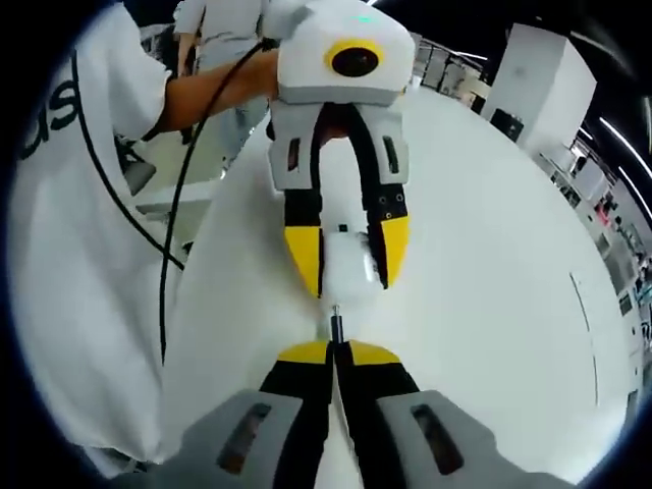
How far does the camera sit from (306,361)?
0.087 metres

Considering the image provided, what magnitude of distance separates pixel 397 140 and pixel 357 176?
0.430 ft

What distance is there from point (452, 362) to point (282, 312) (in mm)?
136

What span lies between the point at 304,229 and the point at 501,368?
0.675 ft

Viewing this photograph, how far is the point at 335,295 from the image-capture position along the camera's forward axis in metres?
0.134

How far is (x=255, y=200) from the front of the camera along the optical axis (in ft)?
0.676

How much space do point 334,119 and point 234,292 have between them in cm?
14.6

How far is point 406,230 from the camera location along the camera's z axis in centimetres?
13.6

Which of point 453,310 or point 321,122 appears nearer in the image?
point 321,122

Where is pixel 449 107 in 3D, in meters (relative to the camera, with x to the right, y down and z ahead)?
(0.607, -0.767, 0.870)

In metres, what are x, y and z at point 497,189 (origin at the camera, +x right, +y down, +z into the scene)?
(0.312, -0.114, 0.326)

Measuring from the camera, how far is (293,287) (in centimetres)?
15.6

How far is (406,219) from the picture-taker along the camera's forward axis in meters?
0.135

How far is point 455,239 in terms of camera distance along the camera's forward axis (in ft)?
0.702

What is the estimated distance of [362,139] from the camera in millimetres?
132

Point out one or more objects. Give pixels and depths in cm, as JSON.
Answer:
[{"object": "adapter", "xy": [347, 267], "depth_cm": 13.6}, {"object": "Type-C plug", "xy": [335, 324], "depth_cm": 13.1}]

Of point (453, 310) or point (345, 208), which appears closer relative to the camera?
point (453, 310)

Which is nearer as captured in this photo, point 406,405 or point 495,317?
point 406,405
